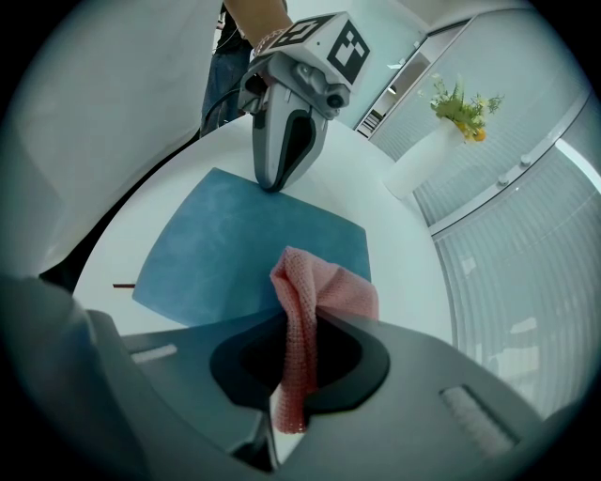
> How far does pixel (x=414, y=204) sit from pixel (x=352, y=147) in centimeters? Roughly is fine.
28 centimetres
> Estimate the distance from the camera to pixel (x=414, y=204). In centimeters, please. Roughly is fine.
40 centimetres
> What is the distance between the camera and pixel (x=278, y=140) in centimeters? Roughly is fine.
12 centimetres
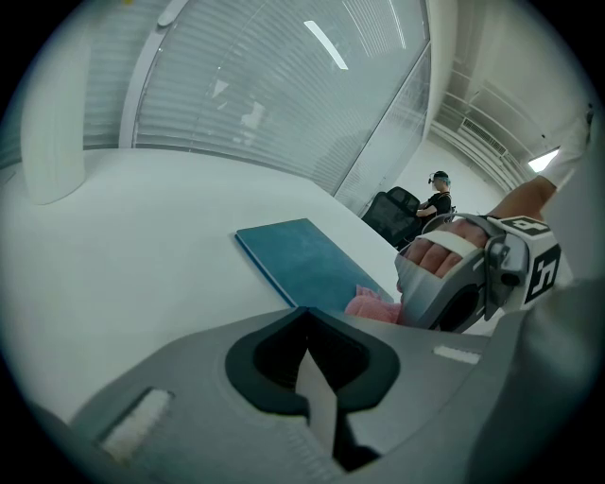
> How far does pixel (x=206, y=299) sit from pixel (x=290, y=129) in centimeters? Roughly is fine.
56 centimetres
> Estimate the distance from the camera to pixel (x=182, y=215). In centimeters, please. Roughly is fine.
14 centimetres
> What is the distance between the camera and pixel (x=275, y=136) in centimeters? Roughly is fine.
42 centimetres
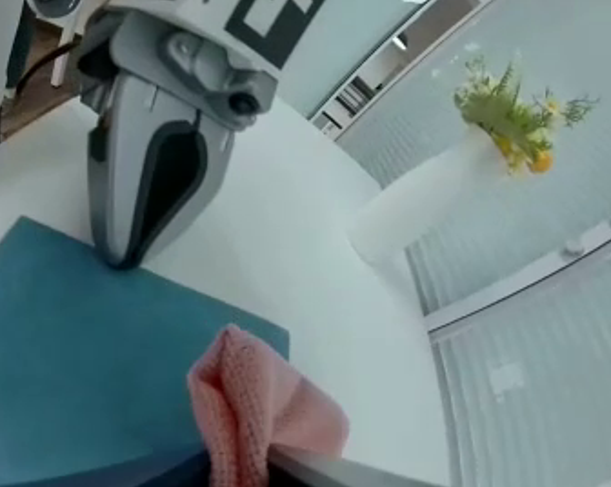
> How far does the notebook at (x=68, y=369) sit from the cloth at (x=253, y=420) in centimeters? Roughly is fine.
10 centimetres
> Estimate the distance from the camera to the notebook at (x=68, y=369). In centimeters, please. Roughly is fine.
9 centimetres
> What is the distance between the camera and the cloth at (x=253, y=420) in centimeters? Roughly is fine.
8 centimetres
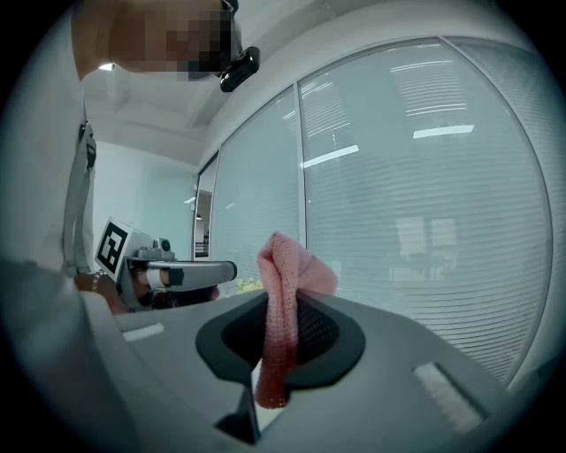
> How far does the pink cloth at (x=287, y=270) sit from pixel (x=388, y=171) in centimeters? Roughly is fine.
51 centimetres
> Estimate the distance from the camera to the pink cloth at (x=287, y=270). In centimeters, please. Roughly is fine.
10 centimetres
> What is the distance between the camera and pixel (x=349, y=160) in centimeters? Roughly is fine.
47 centimetres
